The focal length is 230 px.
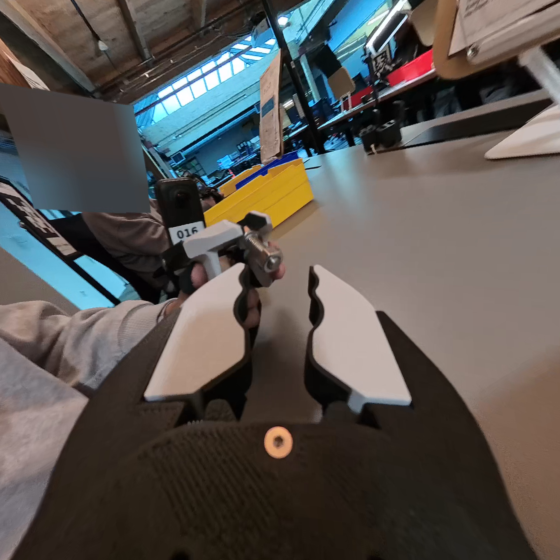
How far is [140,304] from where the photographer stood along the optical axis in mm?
320

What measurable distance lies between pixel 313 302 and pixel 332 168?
827 millimetres

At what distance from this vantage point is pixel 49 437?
223mm

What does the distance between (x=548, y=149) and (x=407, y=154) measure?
0.941 feet

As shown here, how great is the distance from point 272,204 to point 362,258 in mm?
329

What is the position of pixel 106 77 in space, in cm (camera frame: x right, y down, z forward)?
(-331.2, -388.1, 449.5)

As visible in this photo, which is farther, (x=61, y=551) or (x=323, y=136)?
(x=323, y=136)

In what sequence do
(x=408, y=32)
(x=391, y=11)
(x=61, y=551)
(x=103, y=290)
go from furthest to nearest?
1. (x=408, y=32)
2. (x=391, y=11)
3. (x=103, y=290)
4. (x=61, y=551)

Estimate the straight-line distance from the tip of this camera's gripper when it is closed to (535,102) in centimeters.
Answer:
62.2

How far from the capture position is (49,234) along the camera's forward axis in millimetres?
759

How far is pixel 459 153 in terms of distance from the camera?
41.5cm

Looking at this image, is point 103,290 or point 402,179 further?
point 103,290

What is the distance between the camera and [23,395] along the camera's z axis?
0.24 m

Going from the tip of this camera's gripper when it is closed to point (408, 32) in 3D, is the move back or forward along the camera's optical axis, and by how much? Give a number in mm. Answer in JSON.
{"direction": "forward", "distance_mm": 1856}

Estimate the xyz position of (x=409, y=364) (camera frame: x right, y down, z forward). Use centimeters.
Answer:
(4.0, 2.6, 7.3)

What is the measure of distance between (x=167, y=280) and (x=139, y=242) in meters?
0.24

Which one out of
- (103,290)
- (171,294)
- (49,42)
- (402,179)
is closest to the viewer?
(402,179)

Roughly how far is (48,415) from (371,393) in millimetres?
333

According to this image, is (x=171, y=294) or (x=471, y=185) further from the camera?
(x=171, y=294)

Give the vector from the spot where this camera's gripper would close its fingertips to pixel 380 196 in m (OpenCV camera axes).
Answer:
(0.187, -0.148, 0.292)

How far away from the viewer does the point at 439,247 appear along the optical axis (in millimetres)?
259

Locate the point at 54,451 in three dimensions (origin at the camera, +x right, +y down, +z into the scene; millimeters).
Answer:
(-206, 158, 215)

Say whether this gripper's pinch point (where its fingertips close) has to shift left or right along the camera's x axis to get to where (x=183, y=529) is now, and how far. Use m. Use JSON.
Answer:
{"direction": "left", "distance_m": 0.016}

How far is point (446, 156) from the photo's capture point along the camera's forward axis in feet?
1.42

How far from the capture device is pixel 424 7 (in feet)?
4.69

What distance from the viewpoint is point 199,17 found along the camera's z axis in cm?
428.7

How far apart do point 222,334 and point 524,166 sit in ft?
1.39
